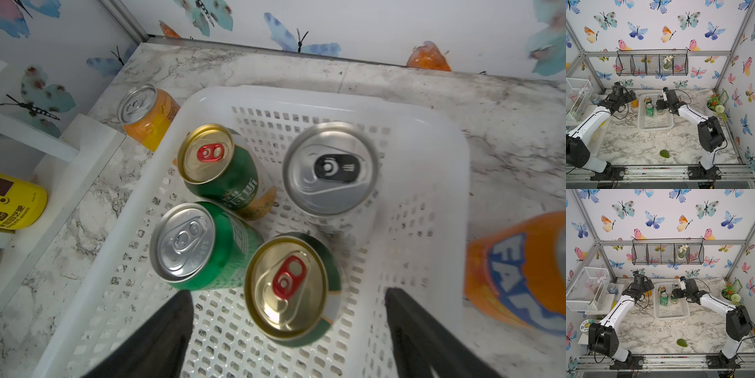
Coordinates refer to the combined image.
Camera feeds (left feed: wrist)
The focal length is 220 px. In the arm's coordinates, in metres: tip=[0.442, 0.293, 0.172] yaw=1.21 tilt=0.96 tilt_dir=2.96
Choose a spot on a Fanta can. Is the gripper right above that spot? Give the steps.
Fanta can: at (534, 273)
Going straight down, the gripper lands at: (302, 303)
Gap right in the picture ≈ 0.125 m
Gap up in the picture ≈ 0.015 m
Picture right, in the arm's axes = (cos(yaw), sin(yaw)) = (cos(1.21), sin(1.21)) = (0.353, 0.936)
Picture up, in the arm's axes = (-sin(yaw), cos(yaw)) = (-0.936, 0.353)
Move = gap right · picture right + gap up · picture up = 0.125 · (0.353, 0.936) + 0.015 · (-0.936, 0.353) = (0.030, 0.122) m
Goal = tip + move = (0.442, 0.293) + (0.030, 0.122) = (0.472, 0.415) m
Distance to move = √(0.030² + 0.122²) = 0.126 m
Lined up (within 0.02 m)? 0.126 ≥ 0.02, so no
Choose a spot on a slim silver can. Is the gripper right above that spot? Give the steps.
Slim silver can: at (330, 168)
Going straight down, the gripper lands at: (302, 303)
Gap right in the picture ≈ 0.024 m
Gap up in the picture ≈ 0.061 m
Picture right, in the arm's axes = (cos(yaw), sin(yaw)) = (cos(1.21), sin(1.21)) = (0.353, 0.936)
Picture up, in the arm's axes = (-sin(yaw), cos(yaw)) = (-0.936, 0.353)
Move = gap right · picture right + gap up · picture up = 0.024 · (0.353, 0.936) + 0.061 · (-0.936, 0.353) = (-0.049, 0.044) m
Goal = tip + move = (0.442, 0.293) + (-0.049, 0.044) = (0.393, 0.337) m
Distance to move = √((-0.049)² + 0.044²) = 0.066 m
Lined up (within 0.02 m)? 0.066 ≥ 0.02, so no
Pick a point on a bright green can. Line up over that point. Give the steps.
Bright green can: at (201, 244)
Going straight down, the gripper lands at: (302, 303)
Gap right in the picture ≈ -0.074 m
Gap up in the picture ≈ 0.034 m
Picture right, in the arm's axes = (cos(yaw), sin(yaw)) = (cos(1.21), sin(1.21)) = (0.353, 0.936)
Picture up, in the arm's axes = (-sin(yaw), cos(yaw)) = (-0.936, 0.353)
Move = gap right · picture right + gap up · picture up = -0.074 · (0.353, 0.936) + 0.034 · (-0.936, 0.353) = (-0.058, -0.057) m
Goal = tip + move = (0.442, 0.293) + (-0.058, -0.057) = (0.384, 0.236) m
Distance to move = √((-0.058)² + (-0.057)²) = 0.081 m
Lined up before the move (within 0.02 m)? 0.081 ≥ 0.02, so no
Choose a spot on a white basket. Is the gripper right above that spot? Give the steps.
White basket: at (308, 95)
Going straight down, the gripper lands at: (302, 303)
Gap right in the picture ≈ 0.009 m
Gap up in the picture ≈ 0.158 m
Picture right, in the arm's axes = (cos(yaw), sin(yaw)) = (cos(1.21), sin(1.21)) = (0.353, 0.936)
Picture up, in the arm's axes = (-sin(yaw), cos(yaw)) = (-0.936, 0.353)
Move = gap right · picture right + gap up · picture up = 0.009 · (0.353, 0.936) + 0.158 · (-0.936, 0.353) = (-0.145, 0.064) m
Goal = tip + move = (0.442, 0.293) + (-0.145, 0.064) = (0.297, 0.357) m
Distance to move = √((-0.145)² + 0.064²) = 0.158 m
Lined up (within 0.02 m)? 0.158 ≥ 0.02, so no
